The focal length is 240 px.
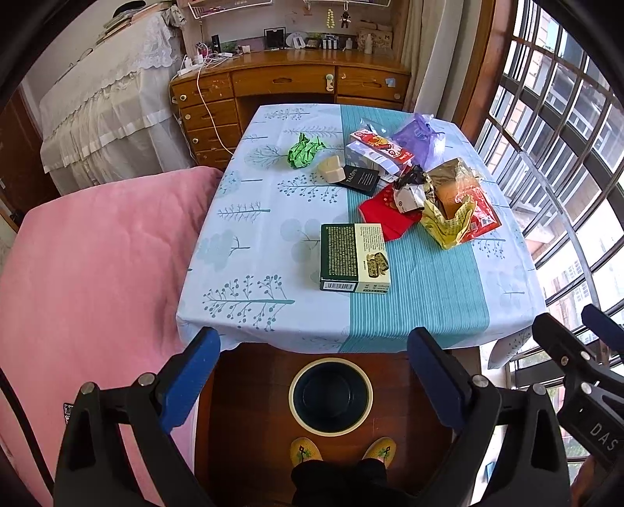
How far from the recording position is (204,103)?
0.936m

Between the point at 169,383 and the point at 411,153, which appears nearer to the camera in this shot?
the point at 169,383

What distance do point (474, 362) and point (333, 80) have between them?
1261 mm

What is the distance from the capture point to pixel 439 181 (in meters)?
0.371

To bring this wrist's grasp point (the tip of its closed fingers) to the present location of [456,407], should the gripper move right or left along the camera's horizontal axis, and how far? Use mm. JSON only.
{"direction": "right", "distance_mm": 51}

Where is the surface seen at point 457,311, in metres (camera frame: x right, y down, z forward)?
(0.216, 0.071, 0.303)

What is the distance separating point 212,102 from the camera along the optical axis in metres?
0.939

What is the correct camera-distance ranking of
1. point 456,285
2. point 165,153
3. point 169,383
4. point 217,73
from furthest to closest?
point 165,153
point 217,73
point 456,285
point 169,383

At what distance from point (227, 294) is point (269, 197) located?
19.1 centimetres

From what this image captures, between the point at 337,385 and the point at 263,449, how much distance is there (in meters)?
0.398

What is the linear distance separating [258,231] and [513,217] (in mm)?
558

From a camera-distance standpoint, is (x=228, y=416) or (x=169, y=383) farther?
(x=228, y=416)

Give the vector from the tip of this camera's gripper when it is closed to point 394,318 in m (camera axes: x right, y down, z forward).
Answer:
(0.111, 0.038, 0.172)

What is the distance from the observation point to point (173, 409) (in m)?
0.063

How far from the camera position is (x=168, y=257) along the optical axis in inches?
20.31

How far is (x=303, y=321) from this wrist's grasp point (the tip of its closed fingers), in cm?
17.7

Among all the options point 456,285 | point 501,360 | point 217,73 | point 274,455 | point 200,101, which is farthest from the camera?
point 200,101

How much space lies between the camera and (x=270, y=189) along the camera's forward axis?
421 millimetres

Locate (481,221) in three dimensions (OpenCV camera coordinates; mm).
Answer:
(306, -77, 348)

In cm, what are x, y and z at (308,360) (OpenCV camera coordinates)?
(-1.1, 38.1, 89.7)

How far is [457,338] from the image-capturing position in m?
0.309

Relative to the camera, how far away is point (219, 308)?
1.018 feet

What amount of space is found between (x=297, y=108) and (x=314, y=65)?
455mm

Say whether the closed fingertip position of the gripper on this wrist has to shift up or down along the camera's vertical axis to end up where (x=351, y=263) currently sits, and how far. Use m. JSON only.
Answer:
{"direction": "up", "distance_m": 0.035}

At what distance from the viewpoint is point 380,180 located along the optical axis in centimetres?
43.4

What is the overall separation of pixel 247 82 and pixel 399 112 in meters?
0.734
